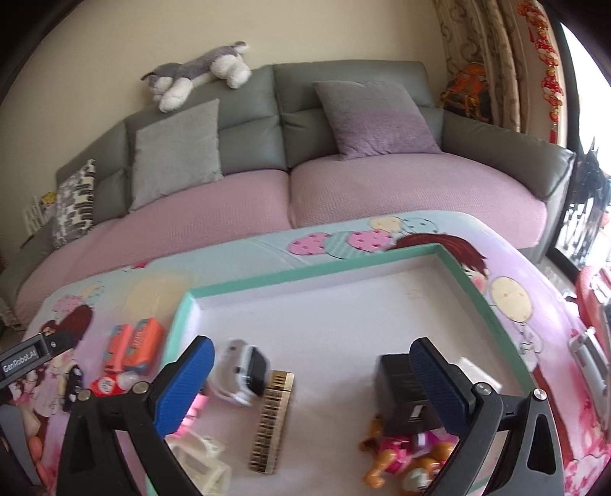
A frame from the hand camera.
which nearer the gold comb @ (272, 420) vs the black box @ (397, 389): the black box
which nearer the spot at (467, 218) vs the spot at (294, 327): the spot at (294, 327)
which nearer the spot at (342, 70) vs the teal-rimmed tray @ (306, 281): the teal-rimmed tray @ (306, 281)
